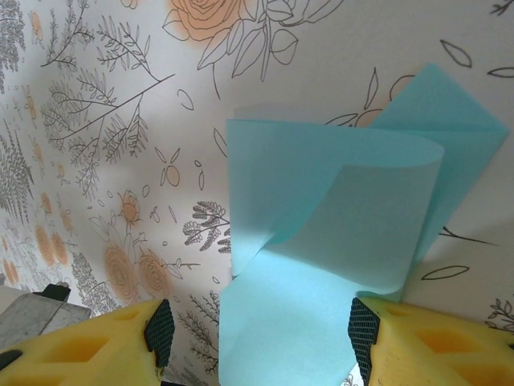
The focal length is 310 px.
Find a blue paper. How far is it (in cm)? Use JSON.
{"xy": [336, 207], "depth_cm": 8.7}
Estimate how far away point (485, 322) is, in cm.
7.3
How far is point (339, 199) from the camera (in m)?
0.086
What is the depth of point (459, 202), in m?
0.070
